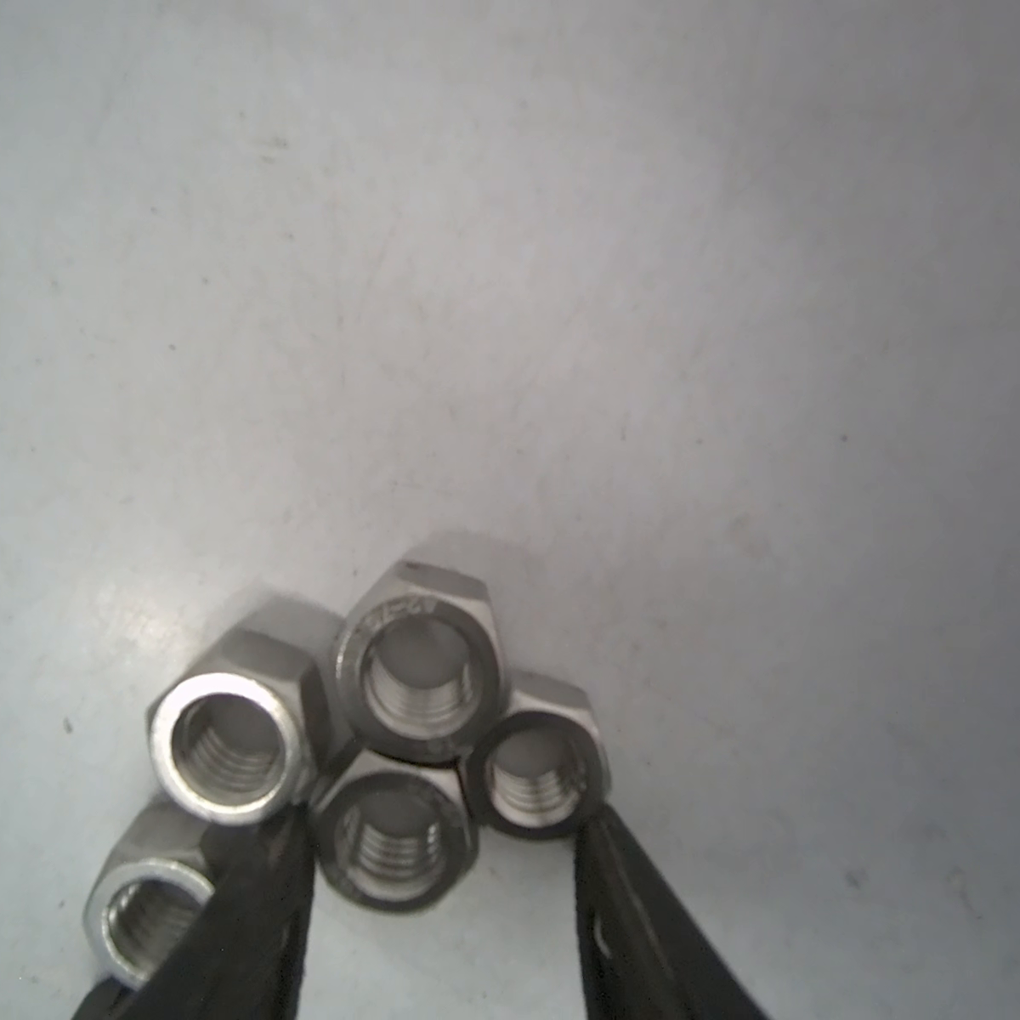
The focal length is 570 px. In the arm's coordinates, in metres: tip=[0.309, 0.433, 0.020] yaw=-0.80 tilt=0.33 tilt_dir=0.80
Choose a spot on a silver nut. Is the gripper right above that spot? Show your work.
Silver nut: pixel (389, 848)
Going straight down, the gripper lands at: (453, 836)
Error right in the picture ≈ -0.010 m
Error up in the picture ≈ 0.003 m
Picture right, in the arm's axes = (cos(yaw), sin(yaw)) = (cos(-0.80), sin(-0.80)) = (0.697, -0.717)
Picture up, in the arm's axes = (-sin(yaw), cos(yaw)) = (0.717, 0.697)
Move = error right × picture right + error up × picture up = -0.010 × (0.697, -0.717) + 0.003 × (0.717, 0.697) = (-0.005, 0.009) m
Target = tip + move = (0.309, 0.433) + (-0.005, 0.009) = (0.304, 0.442) m
Length of the move = √((-0.005)² + 0.009²) = 0.010 m
Lined up (within 0.02 m)? 0.010 < 0.02, so yes
